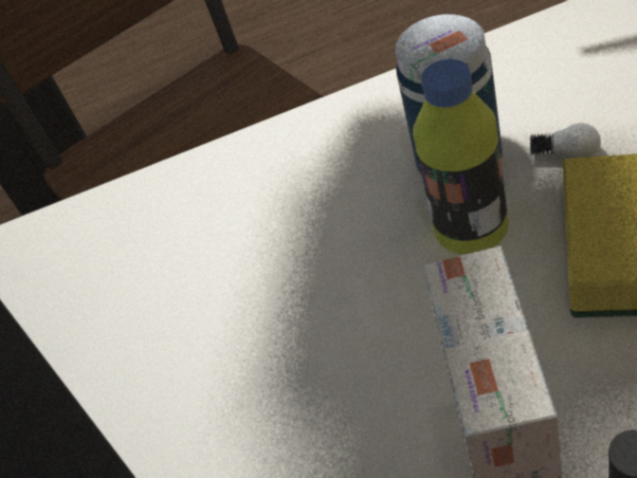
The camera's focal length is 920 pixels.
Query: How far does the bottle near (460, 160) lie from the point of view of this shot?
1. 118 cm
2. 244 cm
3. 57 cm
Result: 3
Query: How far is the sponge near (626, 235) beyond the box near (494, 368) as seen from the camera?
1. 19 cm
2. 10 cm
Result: 1
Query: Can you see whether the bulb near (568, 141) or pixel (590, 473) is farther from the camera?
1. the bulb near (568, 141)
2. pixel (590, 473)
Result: 1
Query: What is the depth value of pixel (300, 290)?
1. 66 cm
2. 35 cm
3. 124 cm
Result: 1
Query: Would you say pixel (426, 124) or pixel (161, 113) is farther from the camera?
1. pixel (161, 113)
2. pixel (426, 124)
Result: 1
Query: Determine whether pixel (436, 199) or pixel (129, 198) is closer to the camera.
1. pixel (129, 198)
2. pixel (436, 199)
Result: 2
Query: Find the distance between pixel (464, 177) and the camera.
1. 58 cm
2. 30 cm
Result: 1
